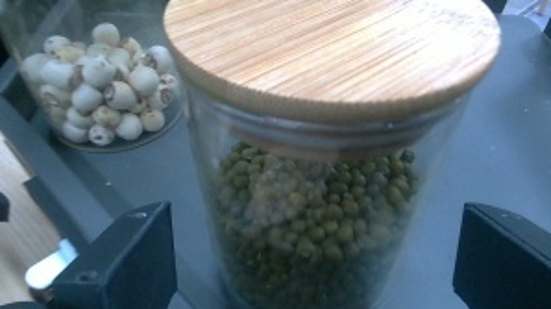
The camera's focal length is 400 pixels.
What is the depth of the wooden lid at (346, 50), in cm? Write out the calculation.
Physical size ≈ 5.8 cm
Edge pixels: (172, 50), (496, 50)
Size in the image = 496 − 172 = 324 px
Distance = focal length × physical size / size in the image = 400 × 5.8 / 324 = 7.2 cm
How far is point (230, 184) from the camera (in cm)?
8.8
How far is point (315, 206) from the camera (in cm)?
8.4
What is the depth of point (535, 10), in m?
2.05
